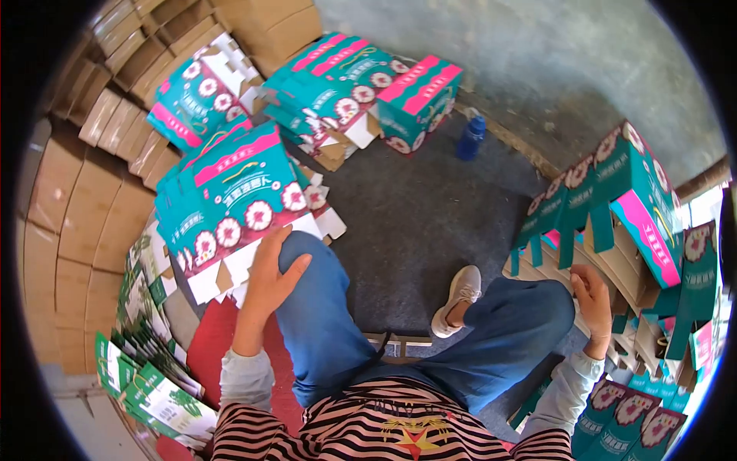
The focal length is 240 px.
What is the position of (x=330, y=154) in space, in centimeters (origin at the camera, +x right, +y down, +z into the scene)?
(-17.1, -31.3, 81.1)

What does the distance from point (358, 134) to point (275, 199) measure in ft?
1.218

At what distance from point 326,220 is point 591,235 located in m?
0.729

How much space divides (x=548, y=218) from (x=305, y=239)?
650 millimetres

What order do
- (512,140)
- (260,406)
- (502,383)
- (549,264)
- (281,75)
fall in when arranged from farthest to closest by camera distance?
(512,140) > (281,75) > (549,264) > (502,383) > (260,406)

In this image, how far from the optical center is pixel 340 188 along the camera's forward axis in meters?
0.859

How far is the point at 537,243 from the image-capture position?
57.7cm

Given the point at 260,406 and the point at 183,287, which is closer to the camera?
the point at 260,406

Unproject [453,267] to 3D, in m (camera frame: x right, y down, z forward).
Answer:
(0.254, 0.090, 0.762)

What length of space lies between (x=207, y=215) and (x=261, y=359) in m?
0.544

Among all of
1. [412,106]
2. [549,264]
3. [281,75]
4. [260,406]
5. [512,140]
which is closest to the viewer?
[260,406]

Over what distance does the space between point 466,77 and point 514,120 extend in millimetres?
261

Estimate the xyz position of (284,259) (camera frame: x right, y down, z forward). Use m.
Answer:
(-0.139, 0.028, 0.335)

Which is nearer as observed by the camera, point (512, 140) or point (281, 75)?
point (281, 75)

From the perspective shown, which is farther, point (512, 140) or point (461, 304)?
point (512, 140)

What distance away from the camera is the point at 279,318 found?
356mm

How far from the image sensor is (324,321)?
35.5cm

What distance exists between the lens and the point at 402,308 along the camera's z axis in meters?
0.741

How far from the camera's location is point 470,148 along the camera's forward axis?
2.506 feet

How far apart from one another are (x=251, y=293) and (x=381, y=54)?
104.5cm

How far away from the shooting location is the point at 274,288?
0.302 metres

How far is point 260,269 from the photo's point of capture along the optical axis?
0.310 meters

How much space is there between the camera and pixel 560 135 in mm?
637
